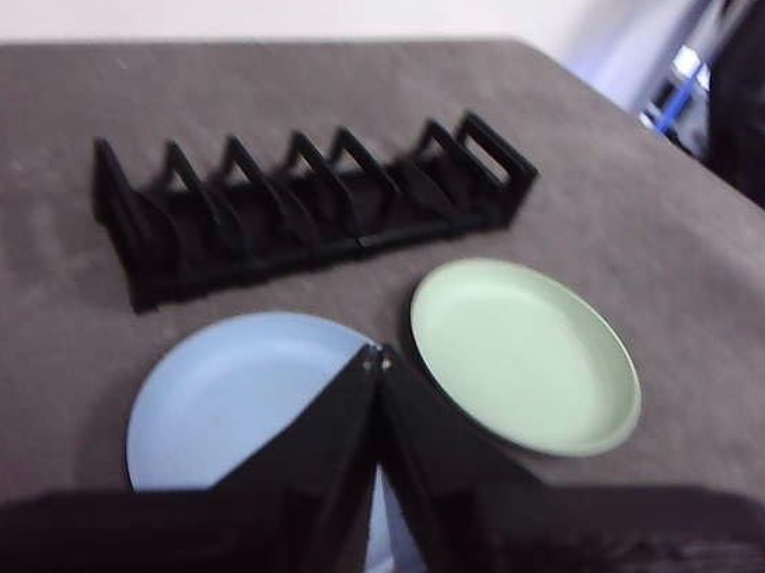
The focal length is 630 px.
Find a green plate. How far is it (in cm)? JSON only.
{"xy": [523, 355], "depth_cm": 55.2}
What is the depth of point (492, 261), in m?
0.61
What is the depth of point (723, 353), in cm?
63.7
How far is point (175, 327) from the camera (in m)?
0.48
